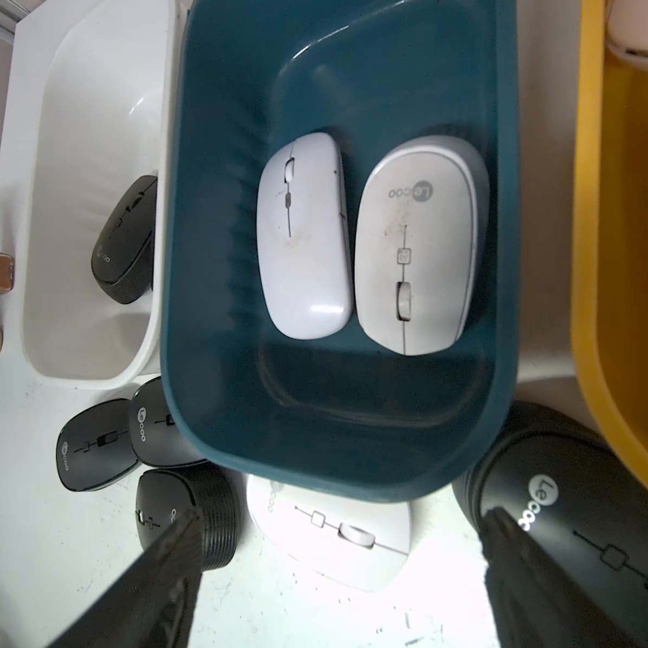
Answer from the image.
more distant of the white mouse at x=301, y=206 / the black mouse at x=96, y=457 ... the black mouse
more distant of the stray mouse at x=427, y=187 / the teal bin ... the teal bin
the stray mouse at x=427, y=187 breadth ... 5.8 centimetres
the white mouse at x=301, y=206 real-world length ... 10.7 centimetres
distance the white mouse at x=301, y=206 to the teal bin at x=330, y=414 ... 10.8 centimetres
